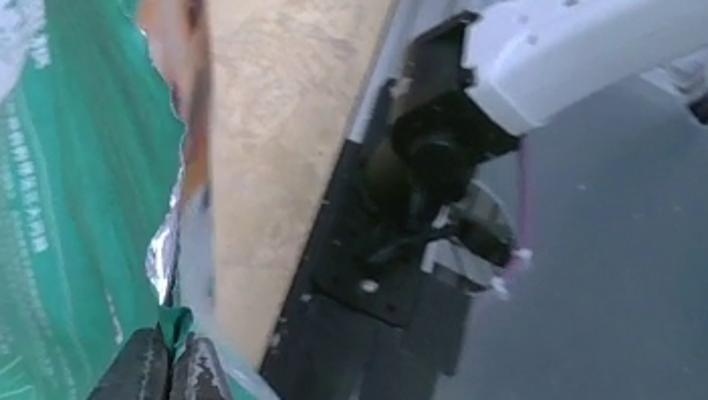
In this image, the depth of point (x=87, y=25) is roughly 17 cm.
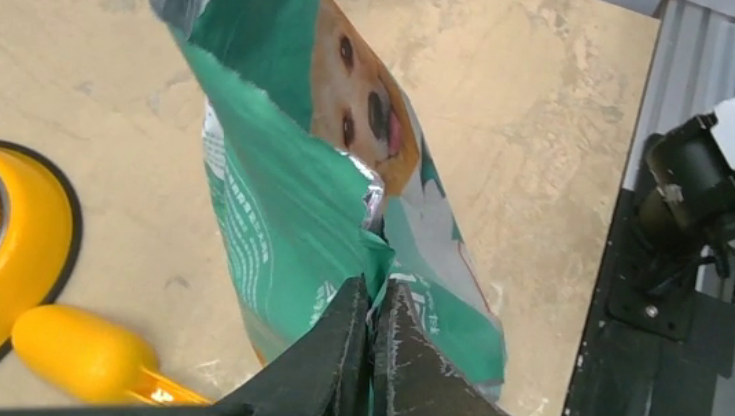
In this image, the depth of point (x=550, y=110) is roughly 59 cm.
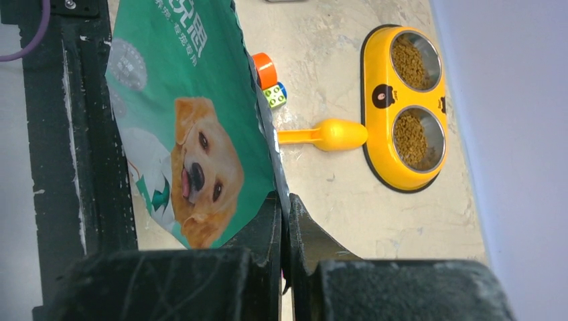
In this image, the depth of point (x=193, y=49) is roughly 15 cm.
